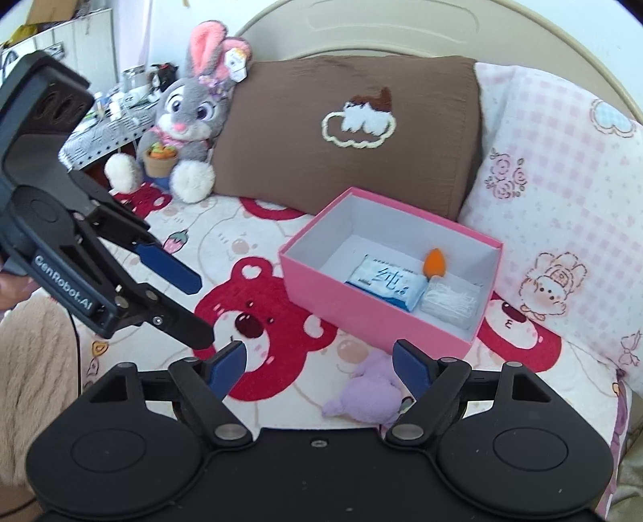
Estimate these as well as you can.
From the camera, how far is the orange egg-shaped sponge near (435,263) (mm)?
The depth is 477 mm.
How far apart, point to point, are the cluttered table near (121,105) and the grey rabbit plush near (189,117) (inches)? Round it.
Estimated: 35 in.
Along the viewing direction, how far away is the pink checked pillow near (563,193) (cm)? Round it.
About 31 cm.
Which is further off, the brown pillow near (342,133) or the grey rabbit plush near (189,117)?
My answer is the grey rabbit plush.
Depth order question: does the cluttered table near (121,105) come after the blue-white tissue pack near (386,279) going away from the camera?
yes
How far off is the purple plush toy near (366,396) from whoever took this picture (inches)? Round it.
It's 14 in away.
